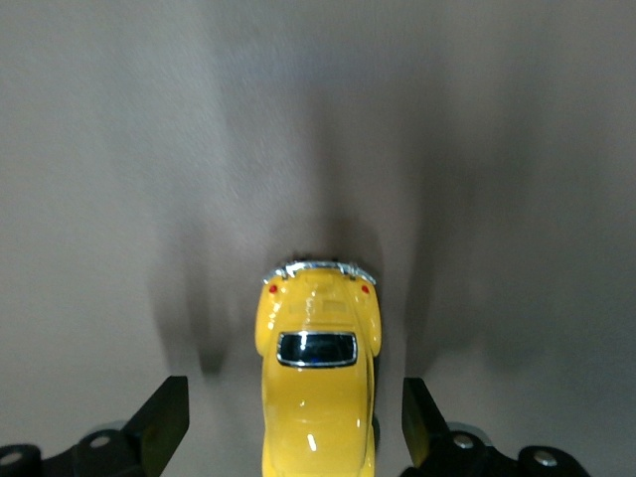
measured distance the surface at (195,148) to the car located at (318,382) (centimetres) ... 8.6
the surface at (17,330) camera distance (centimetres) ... 15.2
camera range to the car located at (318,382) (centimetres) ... 11.7
